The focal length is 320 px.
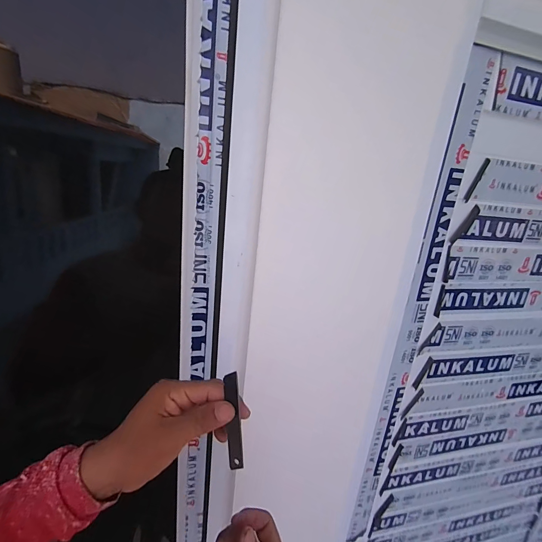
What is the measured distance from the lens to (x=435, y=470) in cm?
76.3

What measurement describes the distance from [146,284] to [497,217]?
2.520 feet

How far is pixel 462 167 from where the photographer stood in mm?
504

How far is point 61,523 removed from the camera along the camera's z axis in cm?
26.3

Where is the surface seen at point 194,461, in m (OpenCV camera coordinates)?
(-0.122, 0.302, 0.501)

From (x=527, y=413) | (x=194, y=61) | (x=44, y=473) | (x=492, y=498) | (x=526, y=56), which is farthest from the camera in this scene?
(x=492, y=498)

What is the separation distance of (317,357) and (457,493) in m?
0.612

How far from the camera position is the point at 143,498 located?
1.242m

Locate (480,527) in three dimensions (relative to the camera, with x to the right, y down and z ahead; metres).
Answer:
(0.594, 0.726, 0.897)

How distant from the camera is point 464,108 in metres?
0.474

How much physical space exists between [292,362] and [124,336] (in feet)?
1.377

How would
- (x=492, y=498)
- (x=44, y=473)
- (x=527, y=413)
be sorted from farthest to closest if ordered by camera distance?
(x=492, y=498), (x=527, y=413), (x=44, y=473)

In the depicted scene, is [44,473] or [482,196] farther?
[482,196]

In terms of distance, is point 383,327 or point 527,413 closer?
point 383,327

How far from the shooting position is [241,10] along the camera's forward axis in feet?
1.099

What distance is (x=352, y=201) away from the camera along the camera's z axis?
0.514m

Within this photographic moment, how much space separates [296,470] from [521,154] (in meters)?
0.708

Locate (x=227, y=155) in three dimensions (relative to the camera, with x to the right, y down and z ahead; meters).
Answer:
(-0.051, -0.137, 0.376)

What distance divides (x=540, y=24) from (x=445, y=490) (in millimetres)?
963

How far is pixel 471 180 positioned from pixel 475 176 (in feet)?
0.033

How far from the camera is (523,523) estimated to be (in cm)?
94.3

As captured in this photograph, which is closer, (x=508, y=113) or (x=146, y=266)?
(x=508, y=113)

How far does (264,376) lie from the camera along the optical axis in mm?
641
